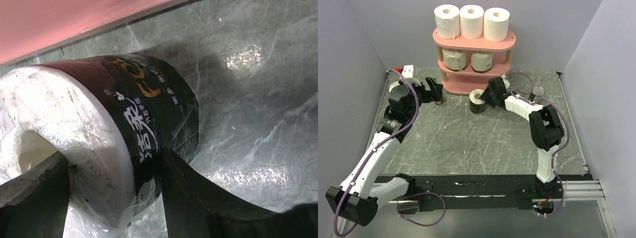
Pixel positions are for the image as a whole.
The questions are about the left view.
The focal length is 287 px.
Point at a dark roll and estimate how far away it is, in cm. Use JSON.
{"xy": [107, 114], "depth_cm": 11.4}
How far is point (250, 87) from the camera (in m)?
0.177
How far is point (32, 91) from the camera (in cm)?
13.0
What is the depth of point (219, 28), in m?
0.179
